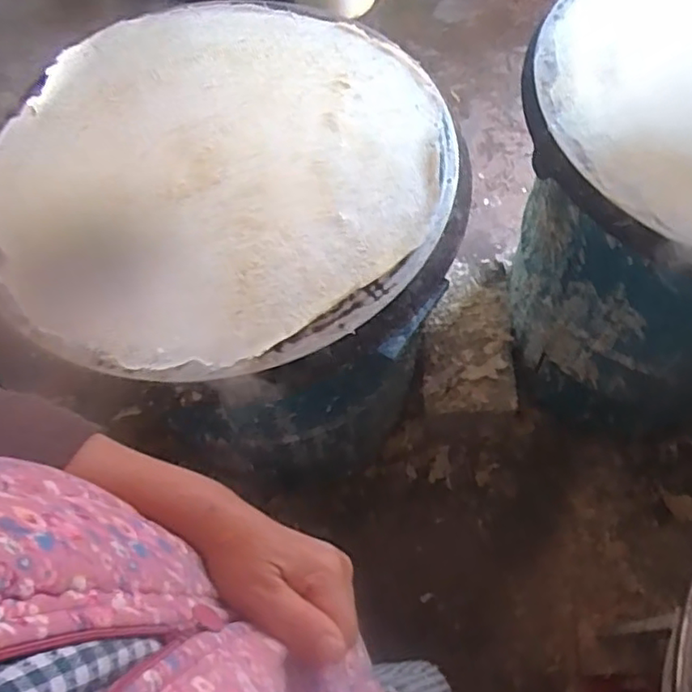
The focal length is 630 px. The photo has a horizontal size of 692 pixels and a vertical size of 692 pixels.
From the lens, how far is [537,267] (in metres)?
1.127

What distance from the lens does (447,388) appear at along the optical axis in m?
1.280

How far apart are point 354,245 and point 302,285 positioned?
0.082m

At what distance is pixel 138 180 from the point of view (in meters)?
0.839

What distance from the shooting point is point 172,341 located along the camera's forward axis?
72.7cm

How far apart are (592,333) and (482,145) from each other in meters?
0.917

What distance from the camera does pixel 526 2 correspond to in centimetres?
206.2

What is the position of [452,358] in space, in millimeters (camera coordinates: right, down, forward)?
(227, 27, 1311)

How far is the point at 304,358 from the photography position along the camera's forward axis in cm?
71.8

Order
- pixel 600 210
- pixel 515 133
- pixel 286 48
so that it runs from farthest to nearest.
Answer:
pixel 515 133 → pixel 286 48 → pixel 600 210

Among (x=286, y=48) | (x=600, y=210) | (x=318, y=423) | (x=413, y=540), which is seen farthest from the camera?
(x=413, y=540)

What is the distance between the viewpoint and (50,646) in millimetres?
215

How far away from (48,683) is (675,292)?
876 mm

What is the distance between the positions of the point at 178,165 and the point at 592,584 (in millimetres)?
1091

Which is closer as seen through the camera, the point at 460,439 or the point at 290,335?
the point at 290,335

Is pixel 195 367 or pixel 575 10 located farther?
pixel 575 10

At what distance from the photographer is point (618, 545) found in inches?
51.66

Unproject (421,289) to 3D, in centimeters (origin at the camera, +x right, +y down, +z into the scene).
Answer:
(9.3, -6.7, 75.9)

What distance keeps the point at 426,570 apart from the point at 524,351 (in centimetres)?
49.4

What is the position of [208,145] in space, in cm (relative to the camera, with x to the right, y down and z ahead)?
(-17.3, -25.5, 82.9)

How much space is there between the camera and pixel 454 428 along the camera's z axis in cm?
142.4

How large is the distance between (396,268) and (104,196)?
39.5 cm

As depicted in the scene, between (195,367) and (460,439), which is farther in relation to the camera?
(460,439)
